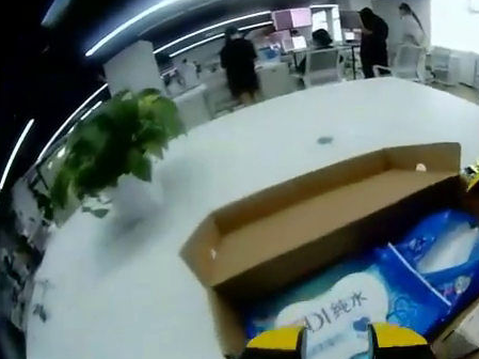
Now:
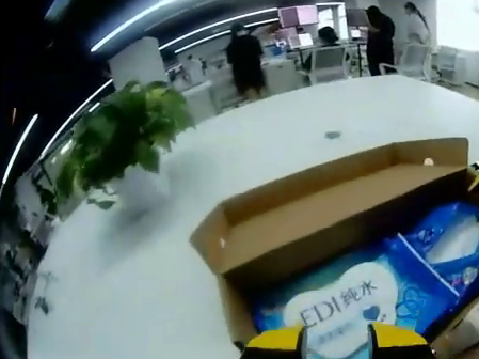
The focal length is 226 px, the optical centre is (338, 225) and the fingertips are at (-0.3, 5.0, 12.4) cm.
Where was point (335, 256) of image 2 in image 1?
[327, 266]
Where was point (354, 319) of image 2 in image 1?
[345, 331]
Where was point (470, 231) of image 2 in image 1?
[463, 238]
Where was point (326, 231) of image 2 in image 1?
[320, 240]
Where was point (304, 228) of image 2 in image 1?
[297, 237]
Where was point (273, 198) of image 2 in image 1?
[265, 206]
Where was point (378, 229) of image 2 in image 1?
[371, 237]
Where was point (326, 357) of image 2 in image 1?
out of view
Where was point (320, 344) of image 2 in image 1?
[311, 355]
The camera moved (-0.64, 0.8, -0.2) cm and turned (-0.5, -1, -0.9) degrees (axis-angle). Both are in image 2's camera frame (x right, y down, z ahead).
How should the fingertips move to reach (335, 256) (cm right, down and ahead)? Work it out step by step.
Same point in image 1: (327, 266)
Lens distortion: small
Without the rotation = (327, 266) rotated by (0.5, 1, 0.9) degrees = (330, 264)
Disparity in y = 264 - 256 = 8 px, too small to triangulate
Depth ≈ 21.7 cm
Right of the camera = (x - centre x) × depth / focal length = (335 - 338) × 21.7 / 226 = -0.3 cm
Down from the camera = (y - centre y) × depth / focal length = (256 - 225) × 21.7 / 226 = 3.0 cm
Offset = (right, down, depth) - fingertips = (-0.3, 3.0, 21.7) - (-0.3, 5.0, 12.4) = (0.0, -2.0, 9.3) cm
Would closing now pinch that exact spot? no
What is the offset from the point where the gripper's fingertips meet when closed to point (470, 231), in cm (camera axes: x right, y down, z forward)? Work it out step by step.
Same point in image 1: (463, 238)
Lens distortion: too large to triangulate
Depth ≈ 22.5 cm
Right of the camera ≈ 15.1 cm
Down from the camera ≈ 0.6 cm
Offset = (right, down, depth) - fingertips = (15.1, 0.6, 22.5) - (-0.3, 5.0, 12.4) = (15.4, -4.4, 10.1) cm
Would closing now pinch that exact spot? no
